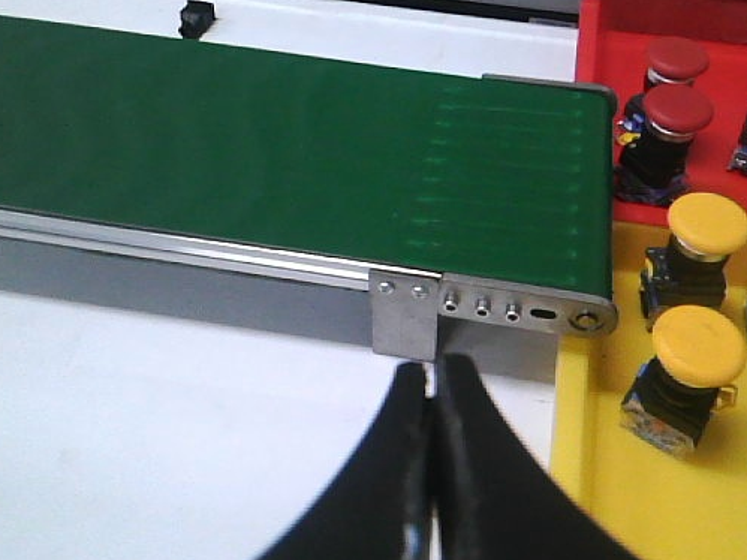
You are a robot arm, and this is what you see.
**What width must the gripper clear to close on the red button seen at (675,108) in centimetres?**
The estimated width of the red button seen at (675,108) is 3.6 cm.

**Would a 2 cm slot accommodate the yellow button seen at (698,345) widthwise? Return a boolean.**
False

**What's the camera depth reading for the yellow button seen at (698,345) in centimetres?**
The depth of the yellow button seen at (698,345) is 30.5 cm.

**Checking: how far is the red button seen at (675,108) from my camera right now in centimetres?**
The photo places the red button seen at (675,108) at a depth of 40.5 cm.

